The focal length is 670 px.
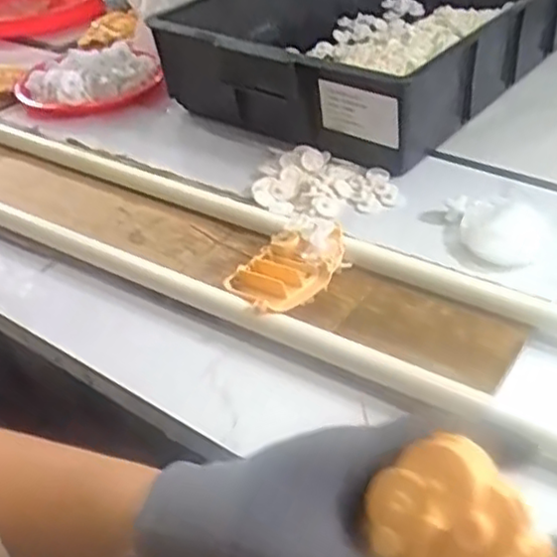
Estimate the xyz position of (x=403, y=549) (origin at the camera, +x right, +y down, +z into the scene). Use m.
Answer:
(0.046, 0.101, 0.240)

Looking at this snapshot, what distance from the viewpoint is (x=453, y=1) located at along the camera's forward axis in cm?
99.1

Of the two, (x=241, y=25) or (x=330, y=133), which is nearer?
(x=330, y=133)

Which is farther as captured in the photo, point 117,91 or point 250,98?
point 117,91

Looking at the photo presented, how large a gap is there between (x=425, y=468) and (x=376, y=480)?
2.0 centimetres

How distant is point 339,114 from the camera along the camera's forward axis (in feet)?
2.257

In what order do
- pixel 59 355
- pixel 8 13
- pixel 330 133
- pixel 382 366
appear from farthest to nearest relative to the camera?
1. pixel 8 13
2. pixel 330 133
3. pixel 59 355
4. pixel 382 366

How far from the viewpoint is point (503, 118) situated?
33.37 inches

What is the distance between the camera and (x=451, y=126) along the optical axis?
718 mm

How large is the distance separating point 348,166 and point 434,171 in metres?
0.094

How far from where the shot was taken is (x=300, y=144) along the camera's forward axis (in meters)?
0.715

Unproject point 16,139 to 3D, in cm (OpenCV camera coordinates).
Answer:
(-28.5, -15.0, 79.0)

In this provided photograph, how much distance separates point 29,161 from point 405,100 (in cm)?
40.1

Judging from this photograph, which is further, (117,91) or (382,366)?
(117,91)

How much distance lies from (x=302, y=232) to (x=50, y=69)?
1.767ft

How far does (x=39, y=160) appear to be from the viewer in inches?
29.53

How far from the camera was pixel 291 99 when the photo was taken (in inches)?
27.32

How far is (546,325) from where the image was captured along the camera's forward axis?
466 mm

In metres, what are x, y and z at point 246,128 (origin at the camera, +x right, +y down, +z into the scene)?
(-0.033, -0.164, 0.772)

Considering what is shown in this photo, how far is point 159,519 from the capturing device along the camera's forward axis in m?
0.260

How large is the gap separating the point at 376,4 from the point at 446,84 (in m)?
0.560

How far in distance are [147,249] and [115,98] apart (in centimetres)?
33.2

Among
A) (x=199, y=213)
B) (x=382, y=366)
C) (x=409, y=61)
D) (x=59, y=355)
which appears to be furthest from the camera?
(x=409, y=61)
